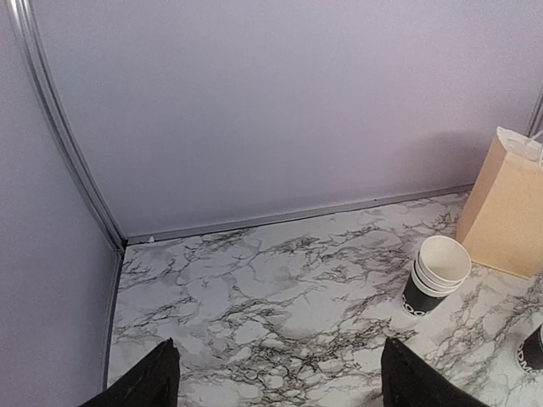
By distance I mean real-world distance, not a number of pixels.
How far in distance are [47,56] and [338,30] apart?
0.514 metres

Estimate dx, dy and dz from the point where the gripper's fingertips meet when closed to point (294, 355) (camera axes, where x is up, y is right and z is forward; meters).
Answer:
(-0.182, 0.028, 0.327)

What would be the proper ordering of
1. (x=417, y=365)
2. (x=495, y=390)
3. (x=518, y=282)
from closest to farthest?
(x=417, y=365) → (x=495, y=390) → (x=518, y=282)

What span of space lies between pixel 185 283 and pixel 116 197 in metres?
0.246

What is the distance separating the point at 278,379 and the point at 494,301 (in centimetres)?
44.7

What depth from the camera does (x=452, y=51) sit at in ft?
1.510

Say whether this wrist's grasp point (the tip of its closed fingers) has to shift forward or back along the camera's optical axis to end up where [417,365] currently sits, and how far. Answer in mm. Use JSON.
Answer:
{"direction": "back", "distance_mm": 24}

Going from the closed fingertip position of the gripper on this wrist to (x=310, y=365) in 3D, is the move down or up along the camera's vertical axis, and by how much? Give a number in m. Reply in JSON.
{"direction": "down", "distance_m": 0.193}

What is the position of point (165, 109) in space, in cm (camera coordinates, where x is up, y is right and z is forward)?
(17.8, -19.8, 46.6)

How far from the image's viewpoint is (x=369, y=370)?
391 millimetres

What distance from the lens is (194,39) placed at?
0.396 m

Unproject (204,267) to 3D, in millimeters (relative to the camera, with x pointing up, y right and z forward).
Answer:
(-117, -147, 557)

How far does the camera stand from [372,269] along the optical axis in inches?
21.07

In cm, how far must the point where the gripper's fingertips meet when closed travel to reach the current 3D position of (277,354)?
37.7

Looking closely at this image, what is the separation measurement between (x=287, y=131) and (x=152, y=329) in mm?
450

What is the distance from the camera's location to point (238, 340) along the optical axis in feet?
1.453

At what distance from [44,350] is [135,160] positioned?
387mm

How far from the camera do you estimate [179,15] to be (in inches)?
14.31

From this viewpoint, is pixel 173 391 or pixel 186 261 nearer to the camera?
pixel 173 391

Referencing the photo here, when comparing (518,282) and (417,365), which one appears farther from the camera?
(518,282)

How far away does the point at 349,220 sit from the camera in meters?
0.637

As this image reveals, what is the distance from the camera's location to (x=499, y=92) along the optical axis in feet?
1.757

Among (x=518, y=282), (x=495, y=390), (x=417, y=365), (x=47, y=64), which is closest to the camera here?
(x=417, y=365)

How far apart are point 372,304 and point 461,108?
49.9 cm

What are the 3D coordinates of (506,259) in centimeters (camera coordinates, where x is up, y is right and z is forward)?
(-10.8, 48.9, 47.0)

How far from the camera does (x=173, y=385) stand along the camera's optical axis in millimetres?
86

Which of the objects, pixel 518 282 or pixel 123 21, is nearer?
pixel 123 21
